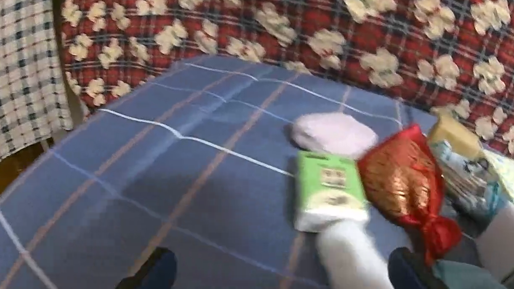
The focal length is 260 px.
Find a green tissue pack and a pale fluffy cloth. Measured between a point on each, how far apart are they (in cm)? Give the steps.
Green tissue pack: pixel (330, 191), depth ≈ 18.3 cm
Pale fluffy cloth: pixel (355, 268), depth ≈ 14.2 cm
Gap across the image ≈ 4.4 cm
Depth gap = 18.3 − 14.2 = 4.1 cm
Total distance = √(gap across the image² + depth gap²) = √(4.4² + 4.1²) = 6.0 cm
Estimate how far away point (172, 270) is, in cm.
10.0
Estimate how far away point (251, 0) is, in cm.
36.1
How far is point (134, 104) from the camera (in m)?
0.28
